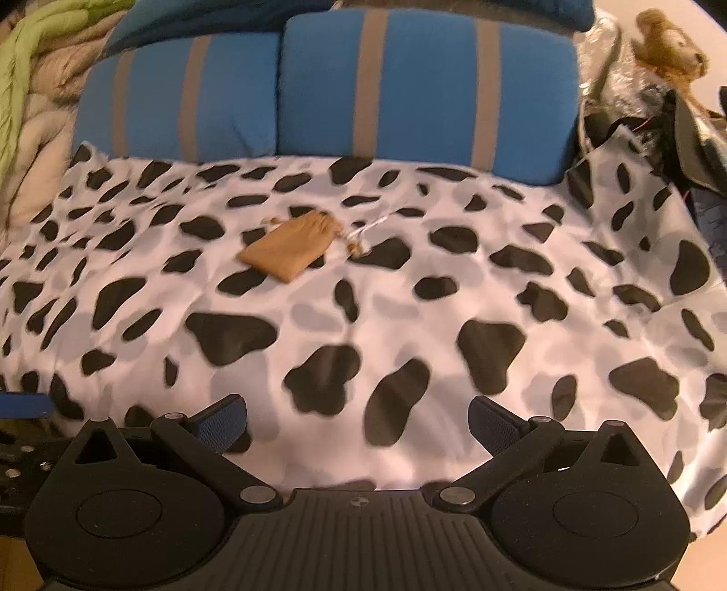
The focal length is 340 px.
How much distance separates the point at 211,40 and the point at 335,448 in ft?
2.57

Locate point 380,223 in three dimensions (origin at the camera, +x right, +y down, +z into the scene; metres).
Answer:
(0.029, -0.131, 0.470)

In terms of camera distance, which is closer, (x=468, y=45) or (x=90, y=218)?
(x=468, y=45)

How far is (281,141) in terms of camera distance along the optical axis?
623 mm

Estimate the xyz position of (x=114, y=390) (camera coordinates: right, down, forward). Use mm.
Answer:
(-252, 76, 279)

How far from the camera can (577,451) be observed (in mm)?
71

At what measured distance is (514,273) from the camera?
37.9 cm

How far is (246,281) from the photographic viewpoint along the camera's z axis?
1.267 feet

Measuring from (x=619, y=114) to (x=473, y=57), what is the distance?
289mm

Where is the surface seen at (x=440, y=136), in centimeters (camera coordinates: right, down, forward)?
(14.4, -32.2, 53.9)

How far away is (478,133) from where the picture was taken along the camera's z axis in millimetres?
519

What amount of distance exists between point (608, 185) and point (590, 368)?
0.36 meters

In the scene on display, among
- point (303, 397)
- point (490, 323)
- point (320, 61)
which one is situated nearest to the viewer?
point (303, 397)

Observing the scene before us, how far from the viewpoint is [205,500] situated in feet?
0.16

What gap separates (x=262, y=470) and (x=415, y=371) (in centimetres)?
15.8

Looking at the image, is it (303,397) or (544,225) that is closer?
(303,397)

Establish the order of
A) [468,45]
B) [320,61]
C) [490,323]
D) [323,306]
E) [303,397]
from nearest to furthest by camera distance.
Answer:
[303,397] → [490,323] → [323,306] → [468,45] → [320,61]

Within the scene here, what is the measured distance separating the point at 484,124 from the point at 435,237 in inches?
10.74

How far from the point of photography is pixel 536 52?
16.31 inches

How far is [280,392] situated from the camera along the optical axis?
287 mm

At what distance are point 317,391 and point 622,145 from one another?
0.61 metres

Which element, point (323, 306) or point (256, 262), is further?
point (256, 262)

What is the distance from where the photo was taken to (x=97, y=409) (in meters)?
0.29
